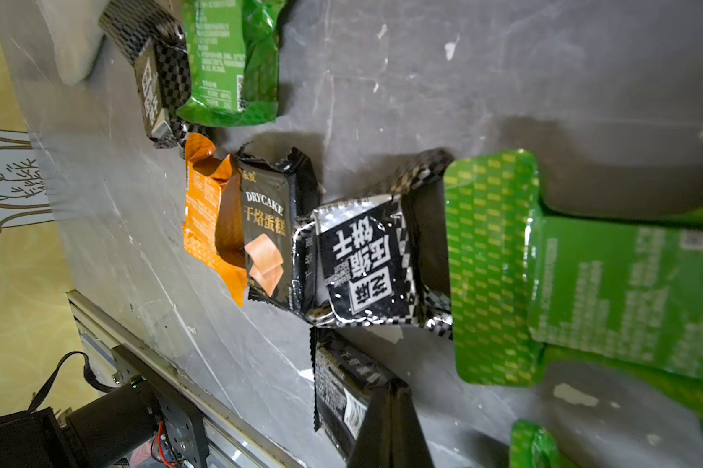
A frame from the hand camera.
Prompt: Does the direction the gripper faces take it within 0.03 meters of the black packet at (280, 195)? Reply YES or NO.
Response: NO.

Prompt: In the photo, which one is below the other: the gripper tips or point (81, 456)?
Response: Point (81, 456).

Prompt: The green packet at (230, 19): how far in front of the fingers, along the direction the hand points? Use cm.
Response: 7.6

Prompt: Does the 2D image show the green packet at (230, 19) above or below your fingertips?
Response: Above.

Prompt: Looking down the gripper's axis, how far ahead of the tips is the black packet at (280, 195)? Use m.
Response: 0.049

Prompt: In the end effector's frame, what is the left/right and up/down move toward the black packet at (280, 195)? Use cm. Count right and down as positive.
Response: -4.2, -5.2

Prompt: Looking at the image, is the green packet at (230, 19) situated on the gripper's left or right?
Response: left

